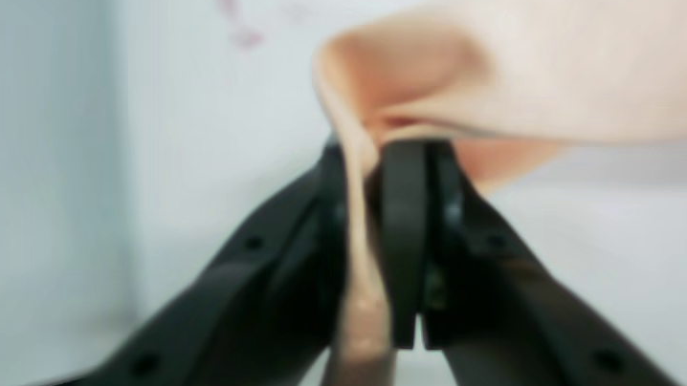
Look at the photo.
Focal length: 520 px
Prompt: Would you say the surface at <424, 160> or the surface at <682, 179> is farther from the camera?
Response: The surface at <682, 179>.

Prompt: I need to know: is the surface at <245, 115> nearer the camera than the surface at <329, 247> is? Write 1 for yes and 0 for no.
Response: 0

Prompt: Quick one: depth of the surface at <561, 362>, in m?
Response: 0.059 metres.

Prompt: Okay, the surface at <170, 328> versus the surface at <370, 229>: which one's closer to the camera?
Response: The surface at <170, 328>.

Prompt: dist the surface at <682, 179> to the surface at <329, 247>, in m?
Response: 0.153 metres.

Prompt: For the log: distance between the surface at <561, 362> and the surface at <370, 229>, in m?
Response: 0.045 metres.

